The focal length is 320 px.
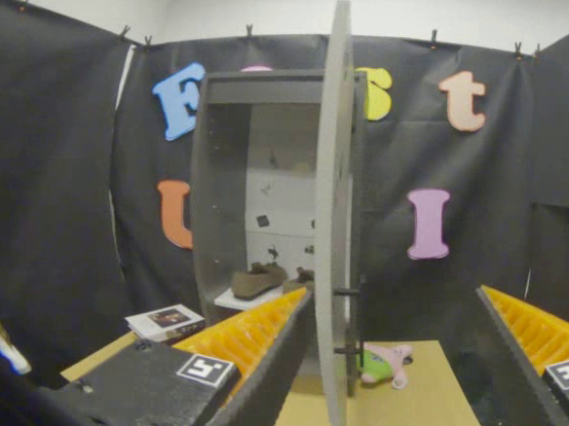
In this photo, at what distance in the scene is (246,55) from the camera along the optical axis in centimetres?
116.3

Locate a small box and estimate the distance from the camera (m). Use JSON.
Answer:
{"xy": [165, 321], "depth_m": 1.021}

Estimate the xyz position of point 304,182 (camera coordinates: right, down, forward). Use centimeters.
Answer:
(6.1, -10.8, 98.9)

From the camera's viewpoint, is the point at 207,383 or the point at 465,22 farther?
the point at 465,22

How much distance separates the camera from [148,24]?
4.240 ft

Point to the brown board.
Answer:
(404, 419)

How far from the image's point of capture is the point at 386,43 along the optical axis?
3.403 feet

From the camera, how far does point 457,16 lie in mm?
1011

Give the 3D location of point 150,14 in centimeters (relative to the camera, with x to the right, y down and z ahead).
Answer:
(-84.0, -110.9, 127.1)

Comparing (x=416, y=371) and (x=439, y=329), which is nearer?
(x=416, y=371)

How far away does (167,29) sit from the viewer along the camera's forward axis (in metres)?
1.421

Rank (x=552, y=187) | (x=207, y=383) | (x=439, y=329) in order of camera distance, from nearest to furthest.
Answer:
(x=207, y=383) < (x=552, y=187) < (x=439, y=329)

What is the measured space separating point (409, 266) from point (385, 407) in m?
0.620

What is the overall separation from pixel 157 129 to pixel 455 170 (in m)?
1.246

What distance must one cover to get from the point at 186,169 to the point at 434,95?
104.0 cm

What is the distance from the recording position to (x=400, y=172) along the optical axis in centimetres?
107.6

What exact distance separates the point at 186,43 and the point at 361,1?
0.840 meters

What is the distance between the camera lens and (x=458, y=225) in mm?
1049

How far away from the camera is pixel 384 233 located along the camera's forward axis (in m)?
1.121

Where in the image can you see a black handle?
(353, 324)

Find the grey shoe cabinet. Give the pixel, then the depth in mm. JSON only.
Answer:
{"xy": [218, 186], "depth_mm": 855}
